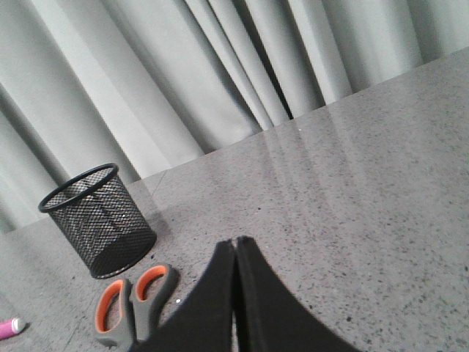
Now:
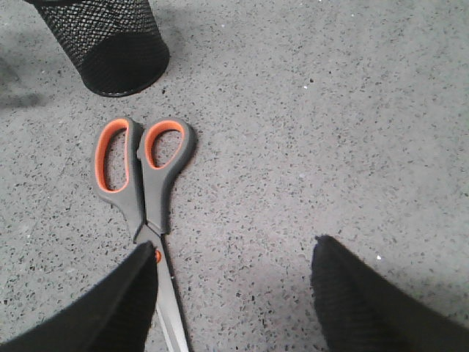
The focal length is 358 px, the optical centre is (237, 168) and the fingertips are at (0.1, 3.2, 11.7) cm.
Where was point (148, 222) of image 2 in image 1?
[138, 341]
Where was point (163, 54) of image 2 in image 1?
[151, 235]
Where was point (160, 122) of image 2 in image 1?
[148, 270]
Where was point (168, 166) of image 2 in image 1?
[154, 295]
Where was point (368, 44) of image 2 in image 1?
[293, 176]
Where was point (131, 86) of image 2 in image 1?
[127, 261]
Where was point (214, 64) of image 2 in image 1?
[189, 227]
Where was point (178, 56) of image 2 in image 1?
[163, 234]
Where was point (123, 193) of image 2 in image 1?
[117, 327]
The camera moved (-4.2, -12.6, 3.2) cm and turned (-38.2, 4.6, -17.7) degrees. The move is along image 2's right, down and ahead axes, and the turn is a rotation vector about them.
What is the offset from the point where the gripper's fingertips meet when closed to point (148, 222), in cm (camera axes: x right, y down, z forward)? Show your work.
In image 1: (138, 341)
Lens distortion: small
Without the rotation = (138, 341) rotated by (38.2, -4.6, 17.7) degrees = (102, 52)
Disparity in y = 52 - 222 = -170 px
Pixels from centre = 52 - 168 = -116 px
Depth = (focal length · move down - pixels from centre · move ahead) / disparity = (358 · (-12.6) - (-116) · 3.2) / (-170) = (-4510.8 - (-371.2)) / (-170) = -4139.6 / (-170) = 24.4 cm
Right of the camera = (x - centre x) · depth / focal length = (148 - 237) · 24.4 / 358 = -6.1 cm
Down from the camera = (y - centre y) · depth / focal length = (222 - 168) · 24.4 / 358 = 3.7 cm
From the fingertips = (right, down, depth) - fingertips = (-6.1, 3.7, 24.4) - (0.1, 3.2, 11.7) = (-6.2, 0.5, 12.7) cm
Is that point where the fingertips would close? no
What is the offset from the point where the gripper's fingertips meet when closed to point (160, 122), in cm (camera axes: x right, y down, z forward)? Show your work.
In image 1: (148, 270)
Lens distortion: small
Without the rotation = (148, 270) rotated by (38.2, -4.6, 17.7) degrees = (120, -17)
Disparity in y = -17 - 122 = -139 px
Pixels from centre = -17 - 168 = -185 px
Depth = (focal length · move down - pixels from centre · move ahead) / disparity = (358 · (-12.6) - (-185) · 3.2) / (-139) = (-4510.8 - (-592)) / (-139) = -3918.8 / (-139) = 28.2 cm
Right of the camera = (x - centre x) · depth / focal length = (160 - 237) · 28.2 / 358 = -6.1 cm
Down from the camera = (y - centre y) · depth / focal length = (122 - 168) · 28.2 / 358 = -3.6 cm
From the fingertips = (right, down, depth) - fingertips = (-6.1, -3.6, 28.2) - (0.1, 3.2, 11.7) = (-6.2, -6.8, 16.5) cm
Is that point where the fingertips would close? no
